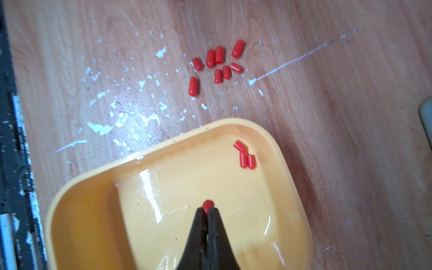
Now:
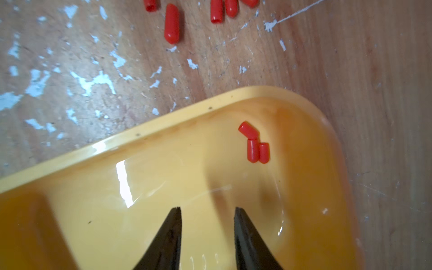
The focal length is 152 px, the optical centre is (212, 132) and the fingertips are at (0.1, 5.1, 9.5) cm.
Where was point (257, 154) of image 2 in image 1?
[246, 162]
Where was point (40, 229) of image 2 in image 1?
[110, 206]
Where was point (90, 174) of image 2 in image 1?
[142, 173]
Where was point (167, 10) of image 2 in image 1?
[190, 79]
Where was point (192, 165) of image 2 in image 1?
[204, 169]
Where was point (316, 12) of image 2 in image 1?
[282, 72]
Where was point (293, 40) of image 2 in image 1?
[267, 89]
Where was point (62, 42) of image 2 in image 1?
[136, 98]
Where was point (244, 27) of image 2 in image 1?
[235, 84]
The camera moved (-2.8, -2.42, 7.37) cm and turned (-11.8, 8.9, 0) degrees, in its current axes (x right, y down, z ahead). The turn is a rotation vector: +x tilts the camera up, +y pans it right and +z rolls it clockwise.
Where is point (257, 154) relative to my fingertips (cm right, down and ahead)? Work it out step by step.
In image 1: (246, 162)
Lens distortion: small
Corrected for the turn = (246, 162) rotated by (11.8, -8.9, 0) degrees = (221, 130)
Disparity in x = 221 - 257 = -36 px
Pixels from centre = 221 - 212 = 9 px
Depth = (focal length * move right - pixels from centre * move ahead) / disparity = (152 * (-2.8) - 9 * 7.37) / (-36) = (-425.6 - 66.33) / (-36) = -491.93 / (-36) = 13.7 cm
Right of the camera ≈ 4.1 cm
Down from the camera ≈ 1.8 cm
Offset = (right, down, depth) - fingertips = (4.1, 1.8, 13.7) - (0.1, 5.1, 9.5) = (4.0, -3.3, 4.2) cm
Would closing now pinch that exact spot? no
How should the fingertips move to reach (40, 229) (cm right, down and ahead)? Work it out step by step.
In image 1: (110, 206)
Lens distortion: small
Corrected for the turn = (110, 206) rotated by (11.8, -8.9, 0) degrees = (82, 177)
Disparity in y = 177 - 229 = -52 px
Pixels from centre = 177 - 132 = 45 px
Depth = (focal length * move down - pixels from centre * move ahead) / disparity = (152 * (-2.42) - 45 * 7.37) / (-52) = (-367.84 - 331.65) / (-52) = -699.49 / (-52) = 13.5 cm
Right of the camera ≈ -15.3 cm
Down from the camera ≈ 8.1 cm
Offset = (right, down, depth) - fingertips = (-15.3, 8.1, 13.5) - (0.1, 5.1, 9.5) = (-15.4, 3.0, 4.0) cm
Would closing now pinch that exact spot? no
